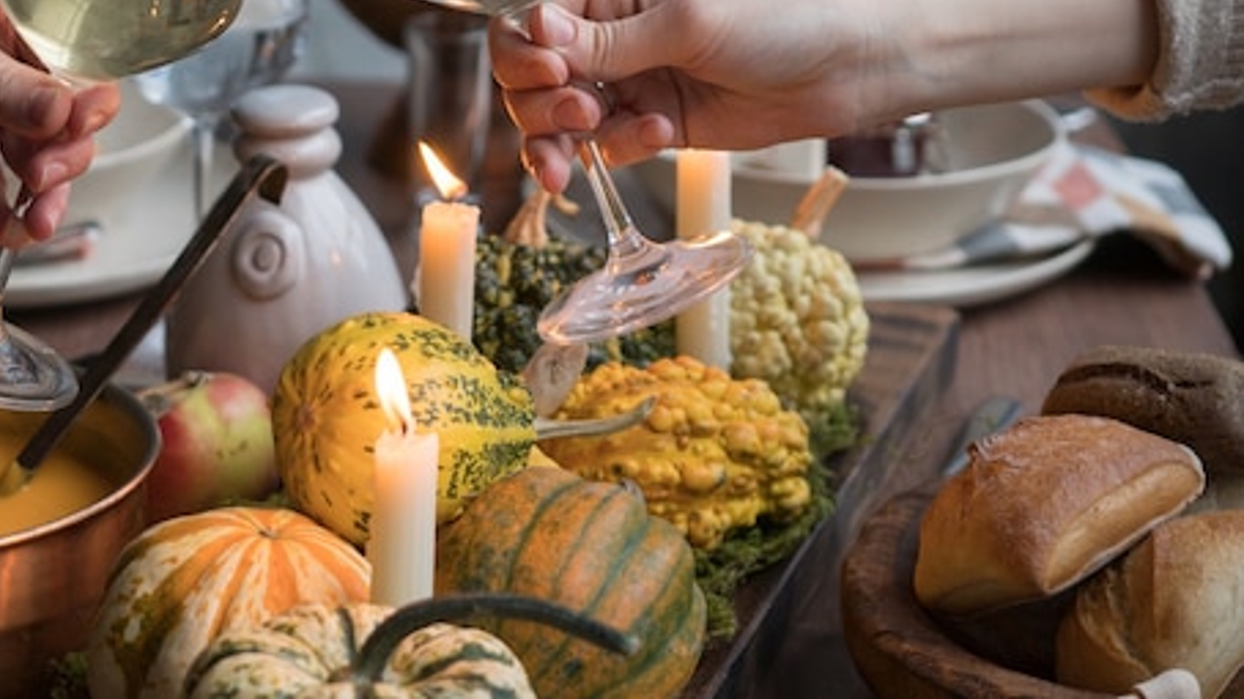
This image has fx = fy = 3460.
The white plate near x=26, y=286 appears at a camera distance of 156 cm.
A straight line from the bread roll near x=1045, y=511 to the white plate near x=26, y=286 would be 55 cm long.
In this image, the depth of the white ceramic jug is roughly 142 cm.
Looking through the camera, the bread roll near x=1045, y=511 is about 117 cm away.
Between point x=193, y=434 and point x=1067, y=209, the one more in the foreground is point x=193, y=434.
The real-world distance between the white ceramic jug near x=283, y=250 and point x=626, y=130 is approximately 15 cm.
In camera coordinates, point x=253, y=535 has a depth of 117 cm.
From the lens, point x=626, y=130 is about 143 cm away.
